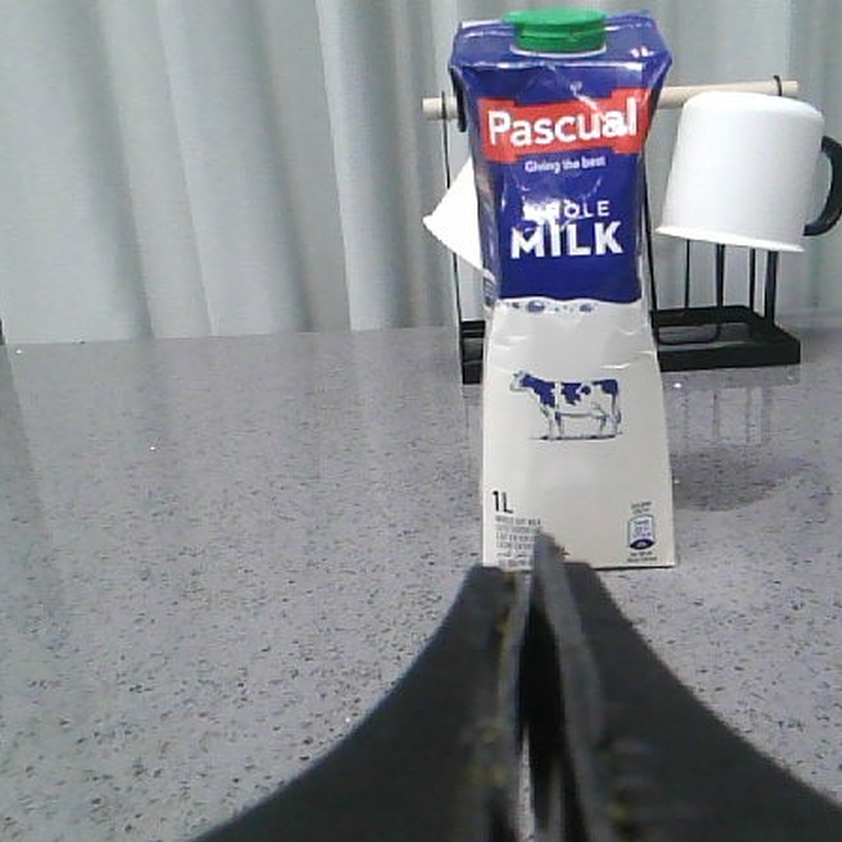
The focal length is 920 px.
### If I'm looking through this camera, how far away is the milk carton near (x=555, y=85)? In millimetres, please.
Approx. 299mm.

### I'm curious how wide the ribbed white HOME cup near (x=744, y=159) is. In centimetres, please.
Approx. 8.4cm.

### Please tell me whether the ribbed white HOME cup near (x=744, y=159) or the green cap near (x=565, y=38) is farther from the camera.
The ribbed white HOME cup.

